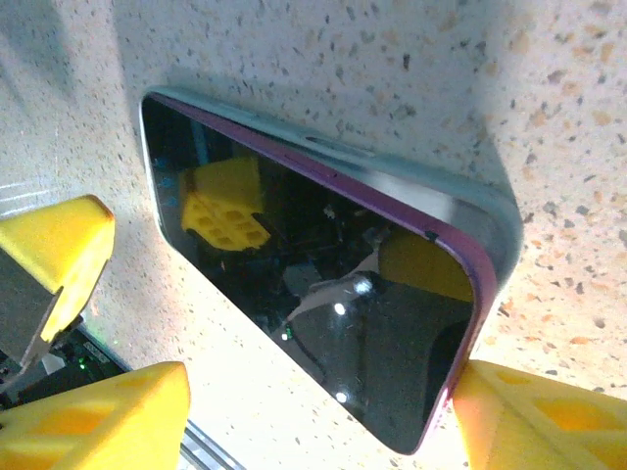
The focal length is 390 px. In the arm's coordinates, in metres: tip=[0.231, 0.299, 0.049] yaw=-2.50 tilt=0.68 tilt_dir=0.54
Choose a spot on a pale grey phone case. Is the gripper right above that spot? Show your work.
Pale grey phone case: at (431, 201)
Where the gripper would land: (400, 308)
Offset right in the picture ≈ 0.012 m
Offset up in the picture ≈ 0.041 m
Picture right, in the arm's axes = (cos(yaw), sin(yaw)) = (cos(-2.50), sin(-2.50)) = (-0.801, -0.598)
Picture up, in the arm's axes = (-sin(yaw), cos(yaw)) = (0.598, -0.801)
Move = offset right × picture right + offset up × picture up = 0.012 × (-0.801, -0.598) + 0.041 × (0.598, -0.801) = (0.015, -0.040) m
Target = tip + move = (0.231, 0.299) + (0.015, -0.040) = (0.246, 0.259) m
Distance to move = √(0.015² + (-0.040)²) = 0.043 m
Lined up (within 0.02 m)? 0.043 ≥ 0.02, so no
